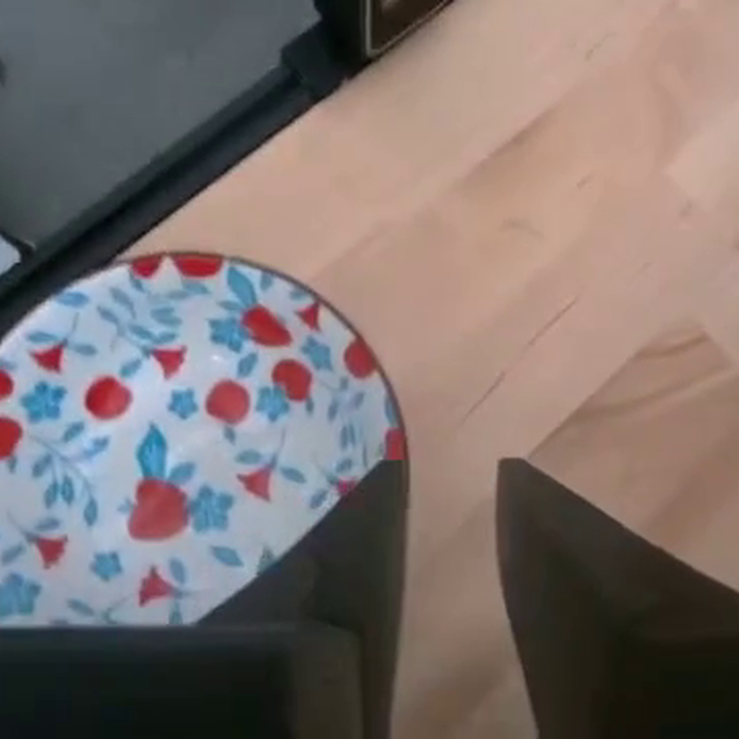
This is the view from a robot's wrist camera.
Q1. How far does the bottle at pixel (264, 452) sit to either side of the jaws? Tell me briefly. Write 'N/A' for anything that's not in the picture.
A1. N/A

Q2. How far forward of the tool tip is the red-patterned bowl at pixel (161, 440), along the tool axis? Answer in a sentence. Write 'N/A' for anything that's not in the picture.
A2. The fingertips would come level with the red-patterned bowl at pixel (161, 440) after a forward move of 0.094 meters.

